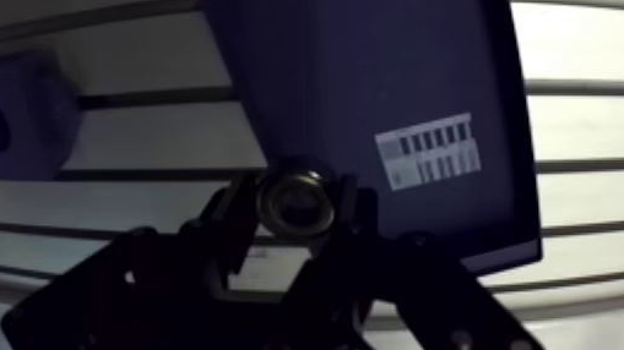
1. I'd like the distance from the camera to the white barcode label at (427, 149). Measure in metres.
Around 0.246 metres.
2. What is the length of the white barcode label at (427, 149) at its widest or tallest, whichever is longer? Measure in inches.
I make the white barcode label at (427, 149) about 2.0 inches.
